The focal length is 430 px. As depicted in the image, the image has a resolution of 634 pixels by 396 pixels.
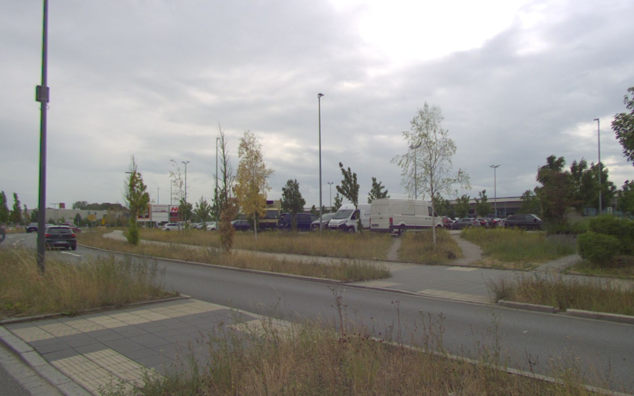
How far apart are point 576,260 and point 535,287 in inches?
304

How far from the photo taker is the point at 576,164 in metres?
35.8

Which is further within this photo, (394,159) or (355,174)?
(355,174)

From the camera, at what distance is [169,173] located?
37821 millimetres

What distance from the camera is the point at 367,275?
11854 mm

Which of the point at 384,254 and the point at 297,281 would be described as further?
the point at 384,254

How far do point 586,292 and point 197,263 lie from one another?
13.2 meters

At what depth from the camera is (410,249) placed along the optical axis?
18949 millimetres

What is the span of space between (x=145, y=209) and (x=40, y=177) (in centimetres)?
1703

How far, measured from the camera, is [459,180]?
58.9ft

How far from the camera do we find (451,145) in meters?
18.9

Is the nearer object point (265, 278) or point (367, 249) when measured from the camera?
point (265, 278)

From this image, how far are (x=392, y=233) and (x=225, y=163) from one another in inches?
555

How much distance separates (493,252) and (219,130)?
12.6 metres

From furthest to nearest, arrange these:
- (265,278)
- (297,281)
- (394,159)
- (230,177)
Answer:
(394,159)
(230,177)
(265,278)
(297,281)

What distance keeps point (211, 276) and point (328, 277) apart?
12.1 ft

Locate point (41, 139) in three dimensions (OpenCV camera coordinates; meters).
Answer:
(-6.08, -1.25, 9.79)

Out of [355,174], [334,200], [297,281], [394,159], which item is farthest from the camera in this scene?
[334,200]

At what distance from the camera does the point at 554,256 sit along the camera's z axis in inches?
622

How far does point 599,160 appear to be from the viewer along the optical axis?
1573 inches

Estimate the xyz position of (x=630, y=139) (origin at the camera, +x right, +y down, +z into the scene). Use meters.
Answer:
(10.03, -1.83, 13.46)

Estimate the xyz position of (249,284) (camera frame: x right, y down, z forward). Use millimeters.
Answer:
(-1732, 2162, 11104)

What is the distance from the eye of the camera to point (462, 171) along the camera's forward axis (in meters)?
17.8
